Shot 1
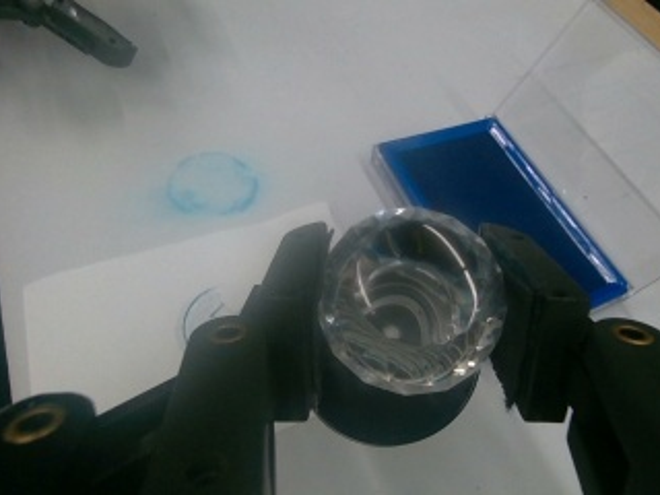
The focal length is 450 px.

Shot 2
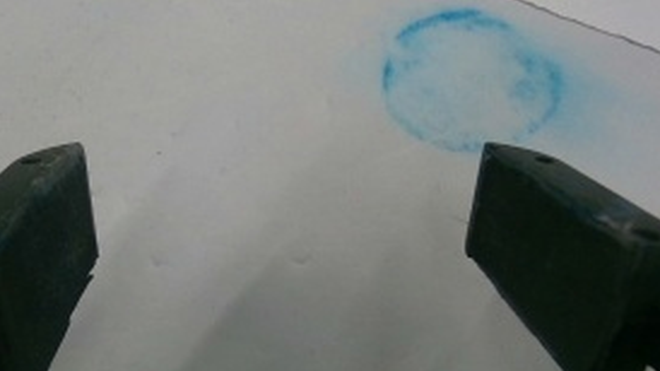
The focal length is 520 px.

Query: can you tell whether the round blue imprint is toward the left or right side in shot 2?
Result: right
